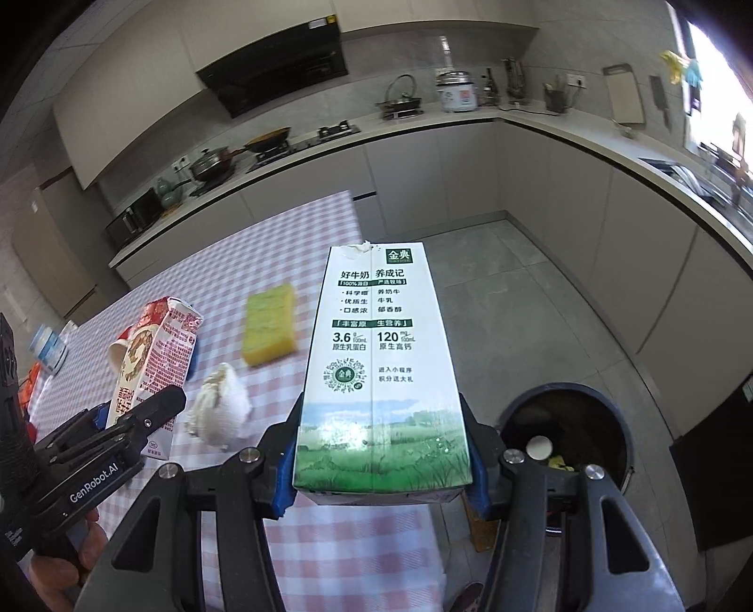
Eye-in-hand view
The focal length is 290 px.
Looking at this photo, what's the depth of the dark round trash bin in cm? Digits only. 43.1
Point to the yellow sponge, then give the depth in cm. x=272, y=323, 29.8 cm
